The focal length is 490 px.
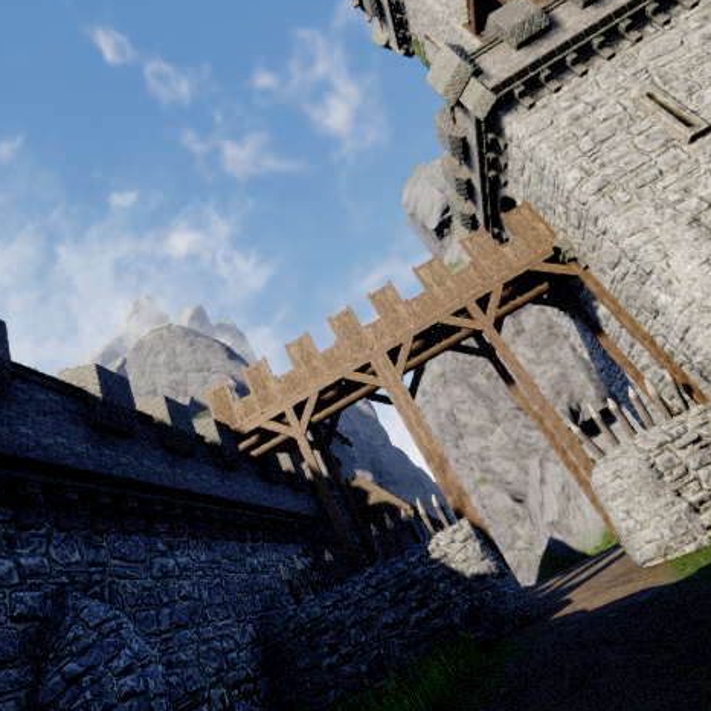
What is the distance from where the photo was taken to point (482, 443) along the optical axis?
2220 inches

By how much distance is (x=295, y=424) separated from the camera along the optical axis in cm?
1863

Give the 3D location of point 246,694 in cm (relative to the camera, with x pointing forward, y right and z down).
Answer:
(1329, -300, 923)

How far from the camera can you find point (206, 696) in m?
11.9

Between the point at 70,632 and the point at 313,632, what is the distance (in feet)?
26.7

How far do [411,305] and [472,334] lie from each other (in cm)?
345

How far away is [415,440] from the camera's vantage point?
56.3 feet

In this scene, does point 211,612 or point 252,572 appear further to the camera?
point 252,572

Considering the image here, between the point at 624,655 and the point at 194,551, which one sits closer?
the point at 624,655

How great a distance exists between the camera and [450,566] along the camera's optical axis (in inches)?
578

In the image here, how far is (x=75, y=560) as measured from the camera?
33.8 ft

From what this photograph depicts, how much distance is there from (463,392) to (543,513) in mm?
15878

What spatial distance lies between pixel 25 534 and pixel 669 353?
1791 cm

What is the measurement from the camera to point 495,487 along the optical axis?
56.8 metres

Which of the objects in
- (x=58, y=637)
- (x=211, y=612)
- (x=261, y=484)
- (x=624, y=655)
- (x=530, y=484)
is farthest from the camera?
(x=530, y=484)

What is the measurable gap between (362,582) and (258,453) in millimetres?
8114

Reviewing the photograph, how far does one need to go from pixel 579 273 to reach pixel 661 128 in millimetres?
4906

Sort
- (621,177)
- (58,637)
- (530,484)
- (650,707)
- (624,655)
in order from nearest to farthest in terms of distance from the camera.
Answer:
(650,707), (624,655), (58,637), (621,177), (530,484)

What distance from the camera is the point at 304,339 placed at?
1990 cm

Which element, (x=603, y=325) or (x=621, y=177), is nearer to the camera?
(x=621, y=177)

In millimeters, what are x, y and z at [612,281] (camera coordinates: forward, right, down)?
(16498, 8440, -2445)

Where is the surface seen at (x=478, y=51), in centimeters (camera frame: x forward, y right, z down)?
(1809, 449, -1124)

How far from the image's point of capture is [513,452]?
5207 cm
